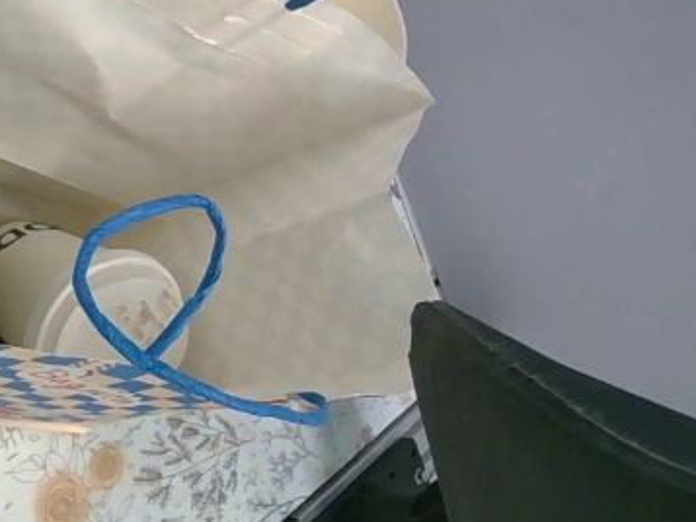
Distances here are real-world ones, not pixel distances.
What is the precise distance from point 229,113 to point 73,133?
8.6cm

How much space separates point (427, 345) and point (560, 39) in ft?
2.502

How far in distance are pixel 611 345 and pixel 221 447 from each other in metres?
0.468

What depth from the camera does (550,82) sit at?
0.868 meters

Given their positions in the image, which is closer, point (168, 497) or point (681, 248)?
point (168, 497)

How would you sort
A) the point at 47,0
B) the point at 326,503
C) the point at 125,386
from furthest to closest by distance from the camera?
the point at 326,503 → the point at 47,0 → the point at 125,386

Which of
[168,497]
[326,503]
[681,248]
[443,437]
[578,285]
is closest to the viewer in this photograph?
[443,437]

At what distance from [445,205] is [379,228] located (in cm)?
60.1

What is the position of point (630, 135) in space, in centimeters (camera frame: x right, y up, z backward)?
(26.0, 12.1, -85.0)

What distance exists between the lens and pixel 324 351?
1.321 feet

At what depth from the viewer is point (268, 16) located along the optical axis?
0.356 m

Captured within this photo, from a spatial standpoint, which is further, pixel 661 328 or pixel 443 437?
pixel 661 328

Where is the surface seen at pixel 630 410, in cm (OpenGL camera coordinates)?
(3.0, -1.6, -10.2)

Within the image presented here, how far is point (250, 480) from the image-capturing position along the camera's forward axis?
2.136 feet

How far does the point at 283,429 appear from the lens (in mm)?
690

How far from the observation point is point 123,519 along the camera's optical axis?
54.9 centimetres

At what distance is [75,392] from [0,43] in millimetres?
180

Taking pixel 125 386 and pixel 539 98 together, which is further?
pixel 539 98

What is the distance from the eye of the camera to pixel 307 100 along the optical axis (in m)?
0.421

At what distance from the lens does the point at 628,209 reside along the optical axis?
2.864 feet

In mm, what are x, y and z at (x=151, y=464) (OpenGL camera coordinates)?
(-137, -141, -575)

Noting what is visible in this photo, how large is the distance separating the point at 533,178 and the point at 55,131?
0.590 m

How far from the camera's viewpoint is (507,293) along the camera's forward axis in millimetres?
968
